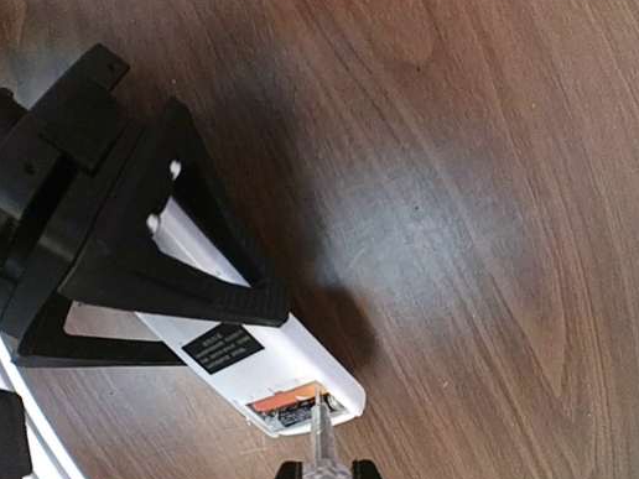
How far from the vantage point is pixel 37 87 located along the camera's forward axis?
18.0 cm

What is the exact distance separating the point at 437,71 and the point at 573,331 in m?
0.144

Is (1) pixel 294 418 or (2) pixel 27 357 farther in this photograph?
(1) pixel 294 418

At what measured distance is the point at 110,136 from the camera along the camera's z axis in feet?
0.302

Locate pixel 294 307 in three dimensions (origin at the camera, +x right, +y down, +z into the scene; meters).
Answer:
(-0.011, 0.030, 0.186)

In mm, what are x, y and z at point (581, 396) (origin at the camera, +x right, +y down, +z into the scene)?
(142, 84, 186)

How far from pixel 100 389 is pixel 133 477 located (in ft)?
0.187

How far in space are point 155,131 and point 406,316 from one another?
0.132 metres

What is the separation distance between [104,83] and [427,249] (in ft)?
0.468

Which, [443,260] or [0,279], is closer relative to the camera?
[0,279]

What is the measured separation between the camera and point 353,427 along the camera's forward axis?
0.624ft

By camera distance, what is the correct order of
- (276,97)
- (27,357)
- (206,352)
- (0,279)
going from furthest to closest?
(276,97)
(206,352)
(27,357)
(0,279)

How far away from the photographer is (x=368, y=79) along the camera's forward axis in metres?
0.176

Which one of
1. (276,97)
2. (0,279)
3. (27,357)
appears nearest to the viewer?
(0,279)

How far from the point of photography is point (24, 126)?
0.241ft

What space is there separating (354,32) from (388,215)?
3.34 inches

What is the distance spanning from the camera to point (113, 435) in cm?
19.4

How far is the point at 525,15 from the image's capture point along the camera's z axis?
17.1 centimetres

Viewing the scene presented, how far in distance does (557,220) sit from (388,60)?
4.31 inches

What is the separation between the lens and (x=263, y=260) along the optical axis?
139mm

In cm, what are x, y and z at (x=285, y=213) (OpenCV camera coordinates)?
(-1.5, -1.1, 18.2)

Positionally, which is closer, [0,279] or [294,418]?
[0,279]

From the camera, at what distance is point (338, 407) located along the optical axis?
0.514ft
